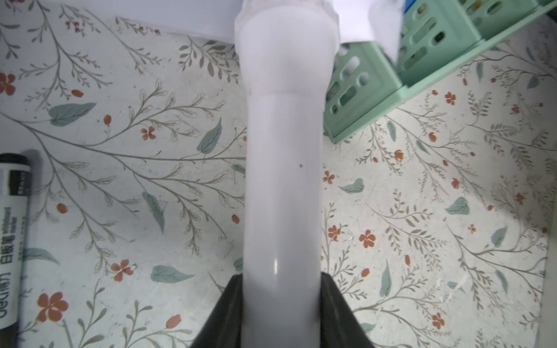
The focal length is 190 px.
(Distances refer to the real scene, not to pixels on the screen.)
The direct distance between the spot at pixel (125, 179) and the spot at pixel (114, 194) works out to 13 mm.
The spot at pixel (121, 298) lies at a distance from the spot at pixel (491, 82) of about 467 mm.
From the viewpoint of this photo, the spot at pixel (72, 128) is 158 mm away.
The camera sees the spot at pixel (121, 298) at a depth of 147 mm.
